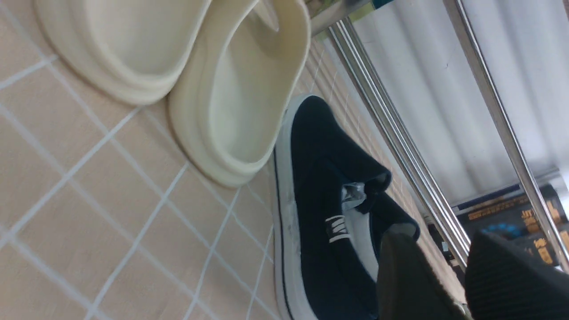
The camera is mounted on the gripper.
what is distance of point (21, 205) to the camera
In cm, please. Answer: Approximately 17.4 centimetres.
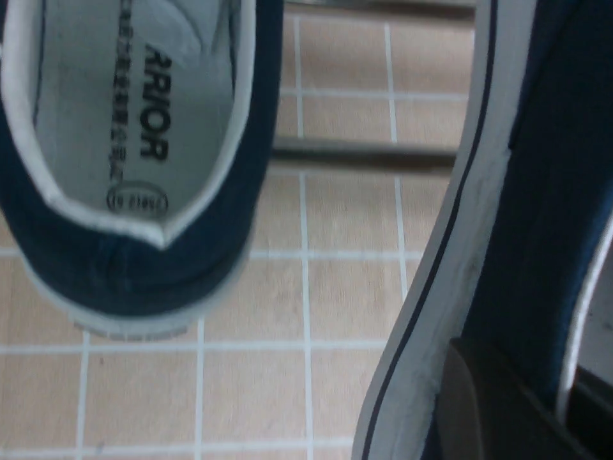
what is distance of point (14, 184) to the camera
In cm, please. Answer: Approximately 11.5 centimetres.
